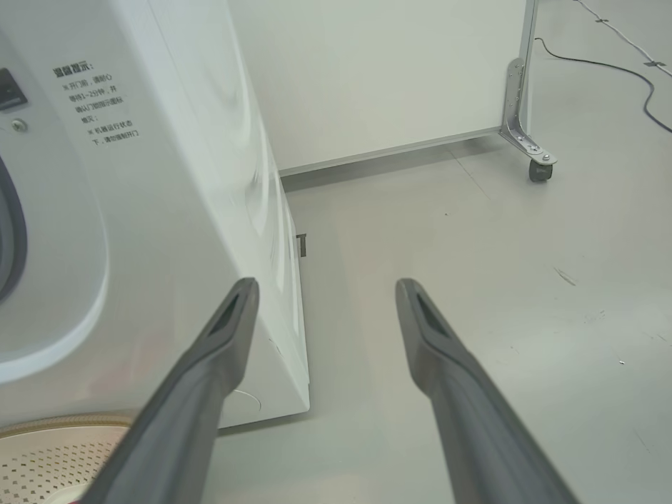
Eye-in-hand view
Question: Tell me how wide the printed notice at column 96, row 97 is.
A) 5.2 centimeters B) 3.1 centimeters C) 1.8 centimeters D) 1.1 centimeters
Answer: B)

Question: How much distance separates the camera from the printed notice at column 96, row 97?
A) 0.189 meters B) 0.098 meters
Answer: A)

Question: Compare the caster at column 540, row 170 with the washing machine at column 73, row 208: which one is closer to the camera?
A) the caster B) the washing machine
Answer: B)

